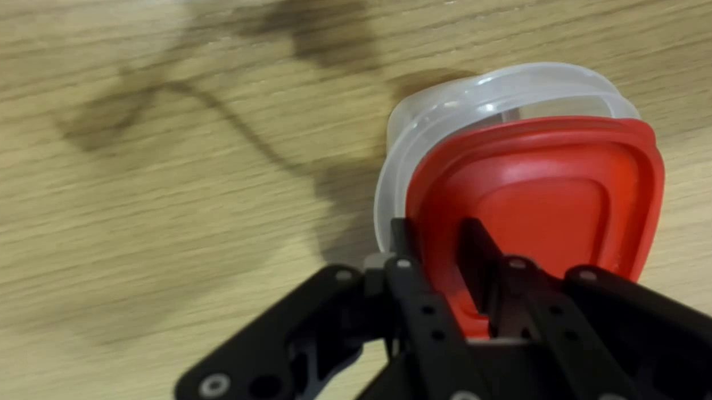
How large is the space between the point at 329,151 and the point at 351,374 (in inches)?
8.83

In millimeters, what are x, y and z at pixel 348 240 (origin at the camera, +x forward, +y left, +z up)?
(276, 5, -27)

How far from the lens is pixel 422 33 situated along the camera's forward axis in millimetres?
209

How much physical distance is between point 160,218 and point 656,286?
38.7 cm

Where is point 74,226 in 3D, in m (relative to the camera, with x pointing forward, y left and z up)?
(0.242, 0.162, -0.015)

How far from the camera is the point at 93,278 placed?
0.264m

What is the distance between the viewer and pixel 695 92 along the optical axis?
0.819 ft

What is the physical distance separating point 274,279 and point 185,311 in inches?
2.64

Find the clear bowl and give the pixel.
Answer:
[521,83]

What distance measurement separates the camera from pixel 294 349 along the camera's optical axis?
0.094 metres

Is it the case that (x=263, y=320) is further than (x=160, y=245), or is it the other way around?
(x=160, y=245)

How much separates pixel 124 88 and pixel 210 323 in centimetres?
17.4

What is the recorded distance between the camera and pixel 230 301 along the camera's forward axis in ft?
0.958

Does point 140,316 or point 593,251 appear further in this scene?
point 140,316

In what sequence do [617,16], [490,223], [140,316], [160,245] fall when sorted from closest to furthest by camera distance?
[490,223], [617,16], [160,245], [140,316]

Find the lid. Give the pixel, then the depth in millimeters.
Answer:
(552, 205), 176 millimeters

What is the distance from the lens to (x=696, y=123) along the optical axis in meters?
0.262

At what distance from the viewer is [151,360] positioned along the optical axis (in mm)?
314

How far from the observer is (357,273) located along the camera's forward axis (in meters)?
0.121
